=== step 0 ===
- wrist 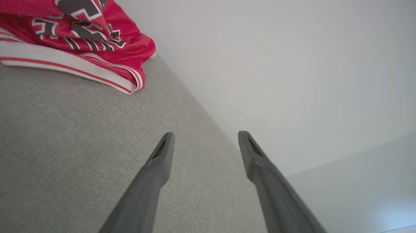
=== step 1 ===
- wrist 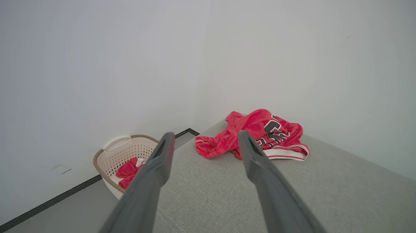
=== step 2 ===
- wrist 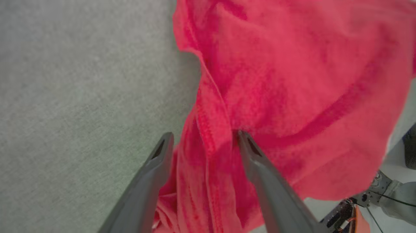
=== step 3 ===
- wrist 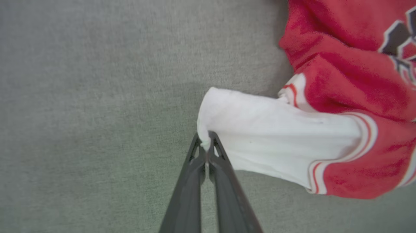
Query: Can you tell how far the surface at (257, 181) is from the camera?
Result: approximately 13.4 centimeters
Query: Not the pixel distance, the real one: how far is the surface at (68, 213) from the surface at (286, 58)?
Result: approximately 21.8 centimeters
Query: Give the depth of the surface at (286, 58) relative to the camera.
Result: approximately 13.8 centimeters
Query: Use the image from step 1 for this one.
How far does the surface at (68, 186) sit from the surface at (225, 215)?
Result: approximately 60.7 centimeters
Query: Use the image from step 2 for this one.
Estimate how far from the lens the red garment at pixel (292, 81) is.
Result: approximately 12.2 centimeters
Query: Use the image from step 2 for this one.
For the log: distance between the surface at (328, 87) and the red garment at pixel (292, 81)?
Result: approximately 3.4 centimeters
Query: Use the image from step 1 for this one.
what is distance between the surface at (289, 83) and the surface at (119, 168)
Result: approximately 81.4 centimeters
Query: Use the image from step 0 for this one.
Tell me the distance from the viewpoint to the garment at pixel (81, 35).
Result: approximately 17.8 centimeters
